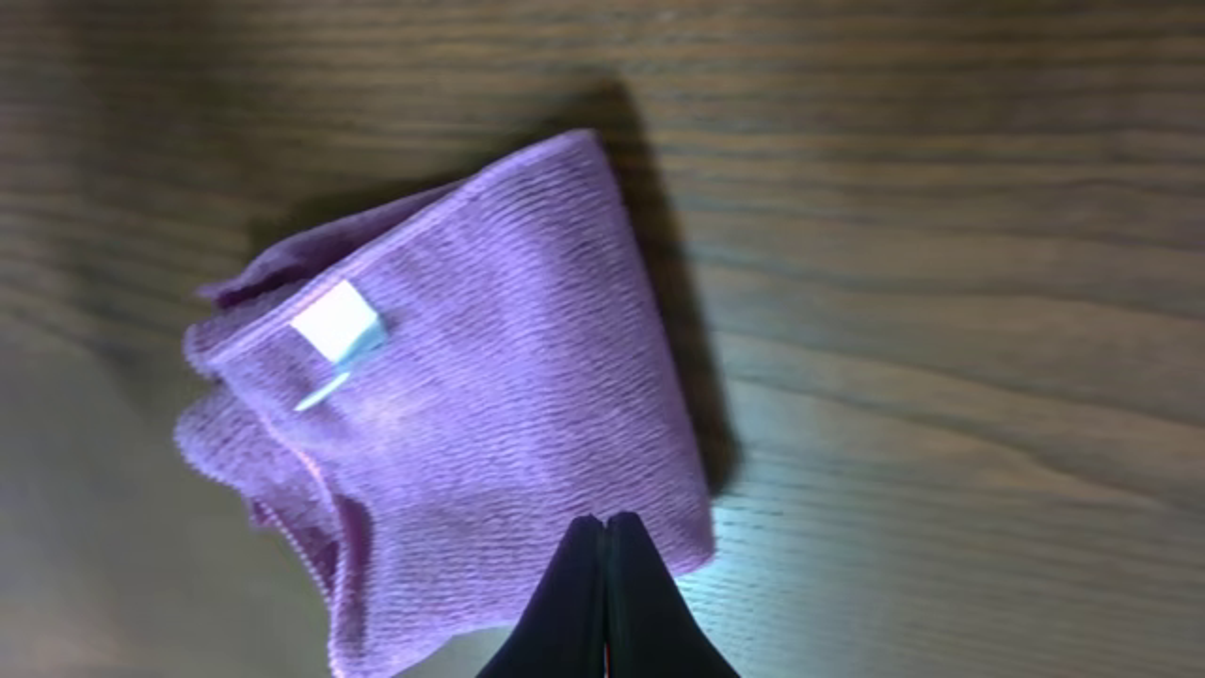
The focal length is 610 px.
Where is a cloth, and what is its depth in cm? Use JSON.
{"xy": [503, 426], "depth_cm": 17.3}
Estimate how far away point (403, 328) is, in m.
0.17
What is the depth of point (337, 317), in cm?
16.7
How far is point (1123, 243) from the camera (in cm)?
13.7
